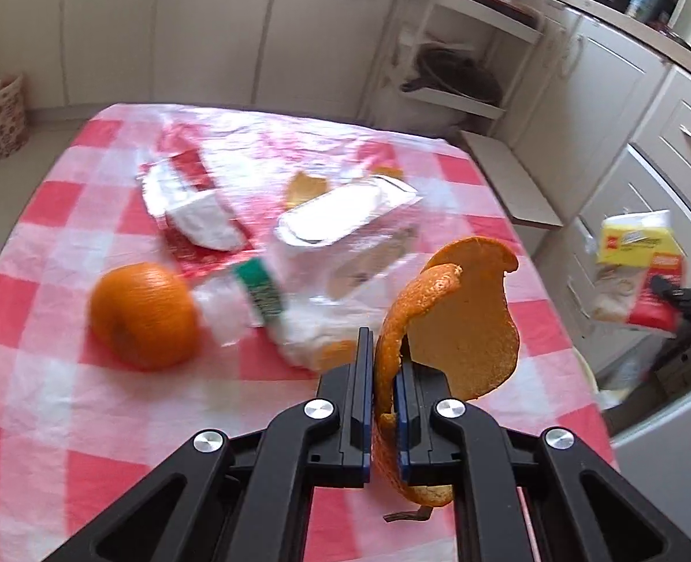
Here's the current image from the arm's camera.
Operator: Can you estimate how far the spot at x=121, y=298 is from the spot at x=214, y=103? In inches, please. Return JSON.
Robot: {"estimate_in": 42.8}
Operator: Can you estimate how far the spot at x=320, y=185 is from the spot at x=390, y=353? In inches, please. Return JSON.
Robot: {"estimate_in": 9.5}
Operator: Can you estimate how far the spot at x=424, y=349 is from the spot at x=636, y=14? In inches, please. Return JSON.
Robot: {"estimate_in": 38.9}
